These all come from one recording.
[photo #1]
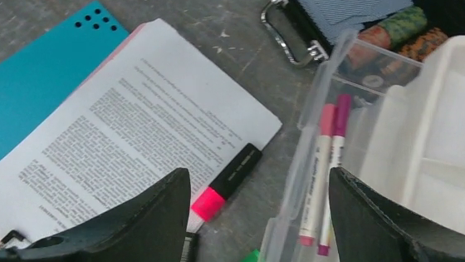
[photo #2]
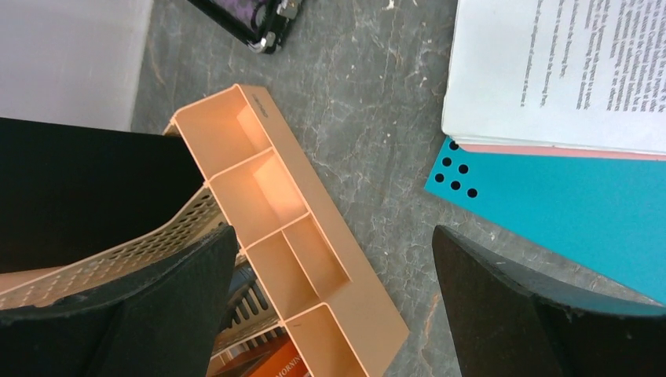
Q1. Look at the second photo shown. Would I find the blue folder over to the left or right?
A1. right

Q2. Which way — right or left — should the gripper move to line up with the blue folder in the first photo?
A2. left

